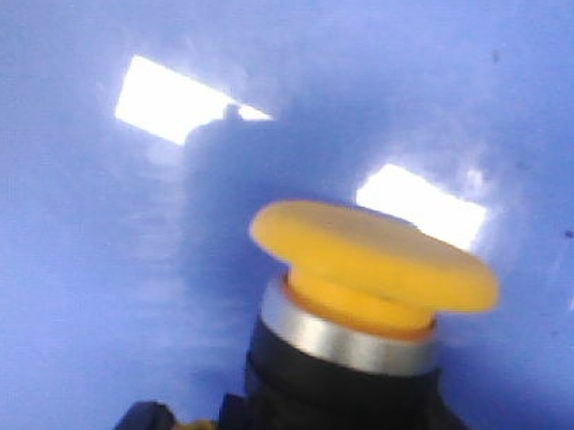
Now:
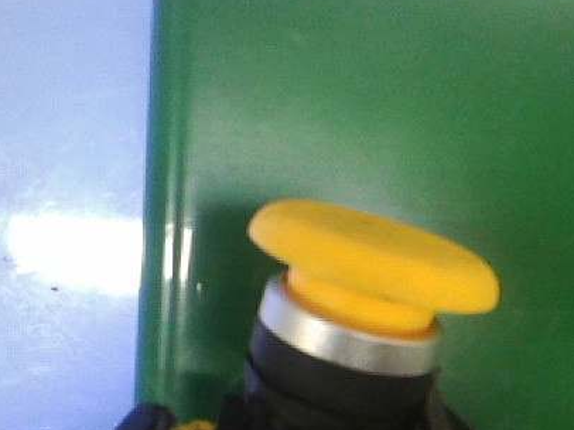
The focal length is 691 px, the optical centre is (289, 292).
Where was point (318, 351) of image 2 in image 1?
moved
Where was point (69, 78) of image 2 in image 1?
out of view
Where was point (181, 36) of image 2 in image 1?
out of view
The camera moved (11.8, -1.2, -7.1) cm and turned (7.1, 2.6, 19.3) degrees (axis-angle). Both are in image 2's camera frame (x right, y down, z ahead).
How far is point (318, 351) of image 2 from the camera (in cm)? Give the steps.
Match in image 1: it moved, so can't triangulate
Depth: about 10.4 cm
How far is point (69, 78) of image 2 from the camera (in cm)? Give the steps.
Match in image 1: out of view, so can't triangulate
Depth: about 21.0 cm
